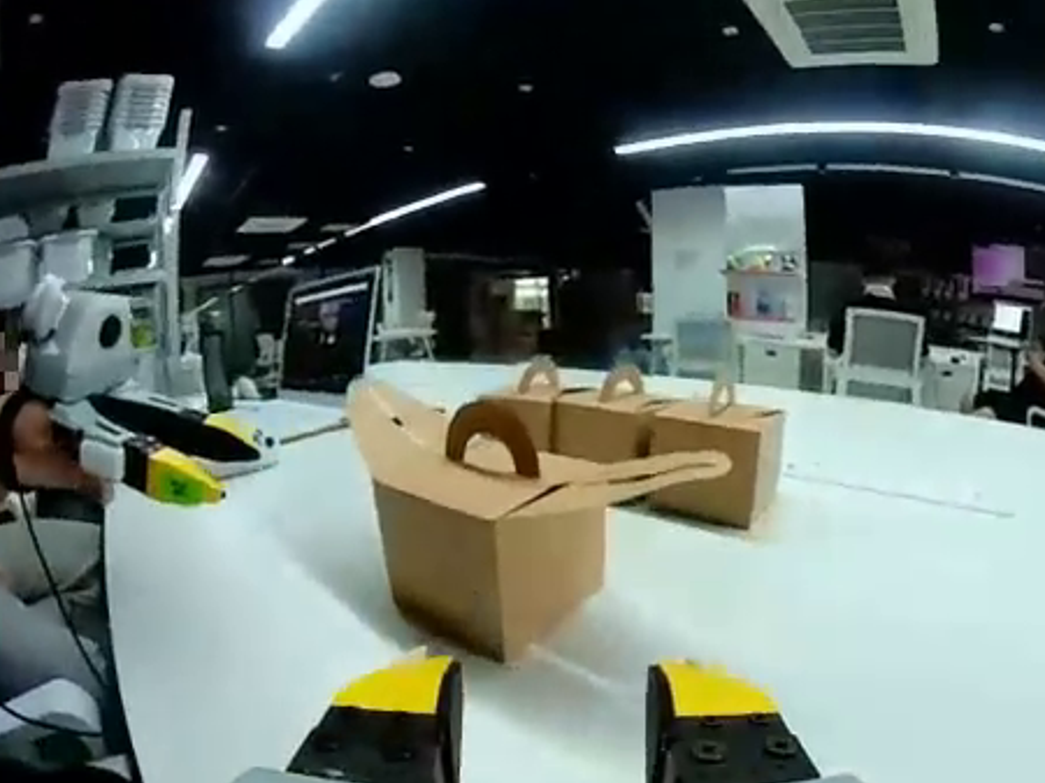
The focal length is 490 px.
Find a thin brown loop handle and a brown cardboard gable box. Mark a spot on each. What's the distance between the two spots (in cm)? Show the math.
Thin brown loop handle: pixel (481, 419), depth: about 26.1 cm
Brown cardboard gable box: pixel (491, 526), depth: about 20.5 cm
Offset across the image: about 4.9 cm
Depth offset = 26.1 - 20.5 = 5.6 cm
Distance = sqrt(offset across the image^2 + depth offset^2) = sqrt(4.9^2 + 5.6^2) = 7.4 cm
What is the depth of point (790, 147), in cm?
371.5
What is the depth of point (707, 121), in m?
3.111
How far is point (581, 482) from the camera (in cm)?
23.9
